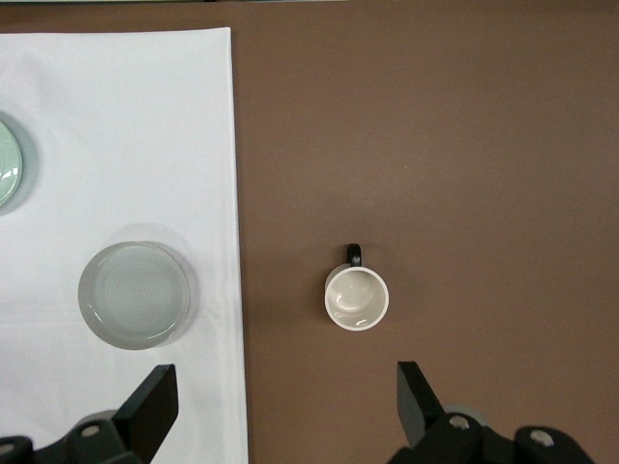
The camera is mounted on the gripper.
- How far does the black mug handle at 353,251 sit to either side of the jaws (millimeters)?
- right by 82 millimeters
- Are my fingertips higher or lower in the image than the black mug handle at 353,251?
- lower
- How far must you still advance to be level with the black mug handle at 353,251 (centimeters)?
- 43.8 centimeters
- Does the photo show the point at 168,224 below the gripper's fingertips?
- no
